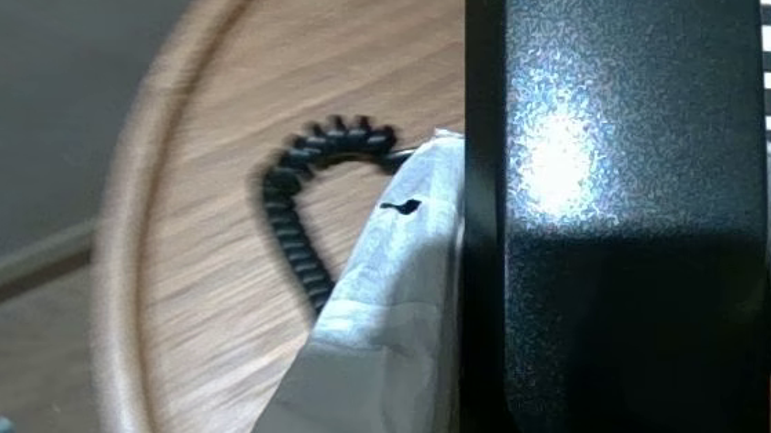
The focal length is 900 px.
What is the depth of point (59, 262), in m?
0.921
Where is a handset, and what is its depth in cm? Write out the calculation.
Pixel: (615, 119)
Edge pixels: (467, 193), (766, 179)
Apparent size = sqrt((766 - 467)**2 + (193 - 179)**2) = 299 px
True size ~ 3.2 cm
Depth = focal length * true size / apparent size = 900 * 3.2 / 299 = 9.6 cm
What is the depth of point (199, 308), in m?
0.337
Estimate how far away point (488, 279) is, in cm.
9.3
